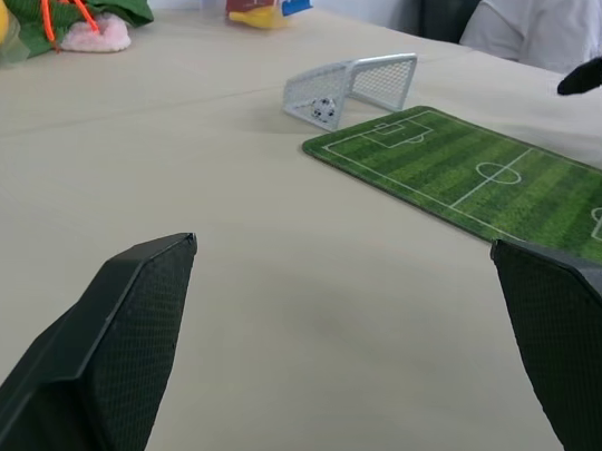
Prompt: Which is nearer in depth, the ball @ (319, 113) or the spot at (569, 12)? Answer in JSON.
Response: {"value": "ball @ (319, 113)"}

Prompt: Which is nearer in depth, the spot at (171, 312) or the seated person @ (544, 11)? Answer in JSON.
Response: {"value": "spot at (171, 312)"}

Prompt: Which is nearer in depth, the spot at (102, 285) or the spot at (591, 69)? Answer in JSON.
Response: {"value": "spot at (102, 285)"}

